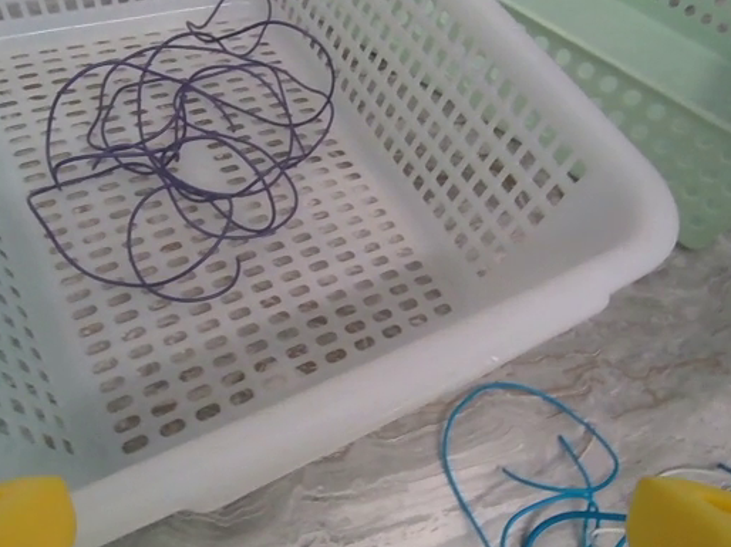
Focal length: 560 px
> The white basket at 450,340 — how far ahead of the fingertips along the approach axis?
0.073 m
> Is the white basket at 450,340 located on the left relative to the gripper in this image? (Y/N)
N
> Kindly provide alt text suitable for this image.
A gripper's view of a perforated basket holding a loose tangle of cord, with further strands lying on the surface outside it.
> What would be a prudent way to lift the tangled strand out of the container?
Grasp it securely and lift slowly.
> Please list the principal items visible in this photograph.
The photograph shows two perforated plastic baskets, several thin wires or cords, a marbled surface and two yellow gripper tips.
